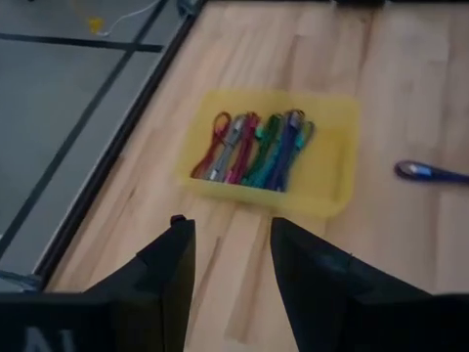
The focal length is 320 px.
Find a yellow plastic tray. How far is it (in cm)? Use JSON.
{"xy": [318, 196], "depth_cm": 48.9}
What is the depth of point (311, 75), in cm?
61.5
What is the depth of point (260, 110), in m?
0.58
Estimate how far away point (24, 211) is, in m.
1.77
